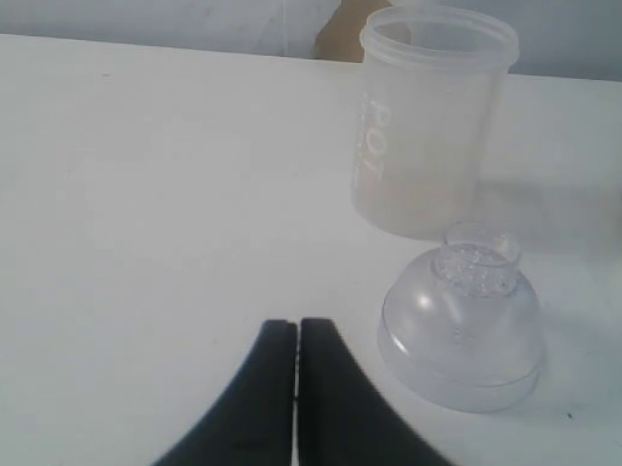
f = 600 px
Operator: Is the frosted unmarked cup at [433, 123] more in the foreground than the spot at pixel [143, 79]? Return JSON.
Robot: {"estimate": true}
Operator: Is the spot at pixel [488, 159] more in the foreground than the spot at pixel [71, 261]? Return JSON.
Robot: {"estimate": false}
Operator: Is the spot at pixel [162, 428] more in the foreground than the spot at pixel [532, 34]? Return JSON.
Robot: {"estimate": true}
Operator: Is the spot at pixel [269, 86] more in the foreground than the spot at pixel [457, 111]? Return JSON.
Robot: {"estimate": false}
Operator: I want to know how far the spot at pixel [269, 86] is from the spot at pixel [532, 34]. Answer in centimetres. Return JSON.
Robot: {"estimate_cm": 32}
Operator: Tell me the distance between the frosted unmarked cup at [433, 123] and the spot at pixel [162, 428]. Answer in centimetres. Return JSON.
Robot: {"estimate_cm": 23}
